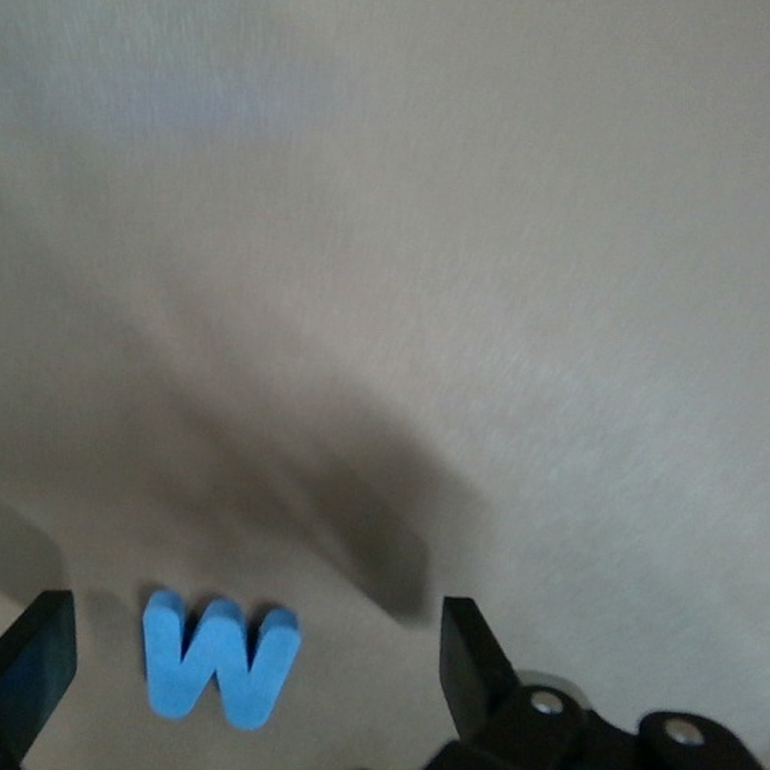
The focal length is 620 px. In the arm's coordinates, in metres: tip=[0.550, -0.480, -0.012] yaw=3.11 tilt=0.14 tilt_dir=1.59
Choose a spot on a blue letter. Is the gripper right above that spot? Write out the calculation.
Blue letter: pixel (249, 674)
Spot straight below the gripper: (259, 626)
Error right in the image: about -0.002 m
Error up in the image: about -0.005 m
Image right, in the arm's axes = (cos(yaw), sin(yaw)) = (cos(3.11), sin(3.11)) = (-1.000, 0.032)
Image up, in the arm's axes = (-sin(yaw), cos(yaw)) = (-0.032, -1.000)
Move = error right * image right + error up * image up = -0.002 * (-1.000, 0.032) + (-0.005) * (-0.032, -1.000) = (0.002, 0.005) m
New position = tip + move = (0.550, -0.480) + (0.002, 0.005) = (0.552, -0.475) m
Distance to move = sqrt(0.002^2 + 0.005^2) = 0.005 m
Lined up (within 0.02 m)? 0.005 < 0.02, so yes
